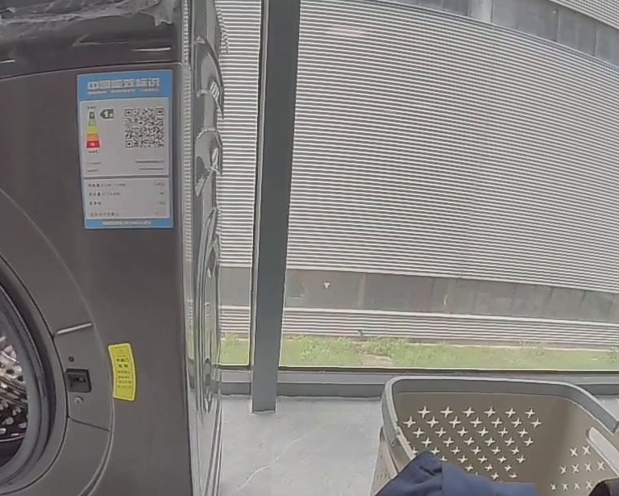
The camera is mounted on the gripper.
Query: From the viewpoint of this shot, is the point at column 355, row 355 under 90 cm away? (Y/N)
Result: N
Query: the point at column 235, row 445 vs the point at column 74, row 408, which is further away
Answer in a sentence.
Result: The point at column 235, row 445 lies farther out.
Query: Going by depth from the camera, is the point at column 104, row 147 the nearer one relative to the point at column 402, row 81? (Y/N)
Result: Y
Query: What's the 3D distance the point at column 355, row 355 to the point at column 402, row 81 (cm)? Tell me briefly.
Result: approx 77.8 cm
Query: Can you tell how far the point at column 475, row 283 is from the camera (cm)? Answer in a sentence.
Result: It's about 125.6 cm away.
Query: Is it more than 300 cm from the camera to the point at column 250, row 387? (Y/N)
Result: N
Query: How distant is the point at column 235, row 445 from the point at column 250, row 387 (cm)? Tell me briefly.
Result: approx 21.3 cm
